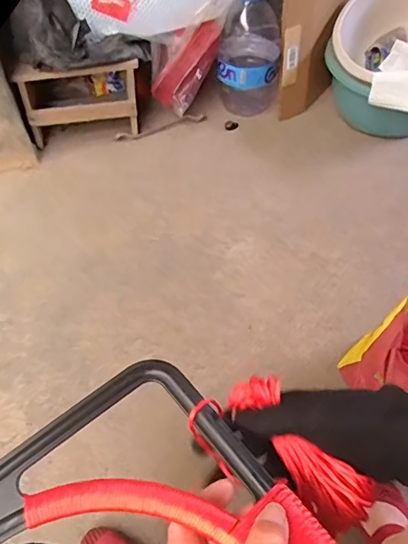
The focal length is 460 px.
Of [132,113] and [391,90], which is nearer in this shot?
[391,90]

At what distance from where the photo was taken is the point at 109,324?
3.043ft

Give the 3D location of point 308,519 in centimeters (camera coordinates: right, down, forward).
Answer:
(6.4, 15.1, 26.7)

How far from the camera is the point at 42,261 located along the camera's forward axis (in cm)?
105.2

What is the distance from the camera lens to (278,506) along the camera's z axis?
0.263 metres

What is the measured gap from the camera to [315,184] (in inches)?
44.35

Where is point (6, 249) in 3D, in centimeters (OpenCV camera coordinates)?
(-45.6, -5.0, 107.3)

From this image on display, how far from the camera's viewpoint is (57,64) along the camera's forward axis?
1.058m

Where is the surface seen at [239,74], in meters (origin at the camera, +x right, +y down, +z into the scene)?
(0.089, -0.487, 1.206)

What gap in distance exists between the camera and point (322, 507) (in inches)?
12.82

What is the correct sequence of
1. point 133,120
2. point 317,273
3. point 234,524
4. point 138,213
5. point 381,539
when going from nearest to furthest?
point 234,524, point 381,539, point 317,273, point 138,213, point 133,120

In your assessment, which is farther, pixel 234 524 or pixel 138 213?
pixel 138 213

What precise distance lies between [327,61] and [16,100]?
2.495 feet

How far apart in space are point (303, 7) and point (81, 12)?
49.5cm

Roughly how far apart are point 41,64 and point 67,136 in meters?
0.235

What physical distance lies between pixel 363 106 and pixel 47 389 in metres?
0.950

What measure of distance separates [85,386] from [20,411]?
132mm

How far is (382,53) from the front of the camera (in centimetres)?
119.4

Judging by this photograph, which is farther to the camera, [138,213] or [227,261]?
[138,213]

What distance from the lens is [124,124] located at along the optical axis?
4.225 ft

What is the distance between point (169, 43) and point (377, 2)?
1.704 feet

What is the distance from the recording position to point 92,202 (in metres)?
1.161

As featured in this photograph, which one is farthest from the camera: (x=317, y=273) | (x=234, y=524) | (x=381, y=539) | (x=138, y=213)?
(x=138, y=213)
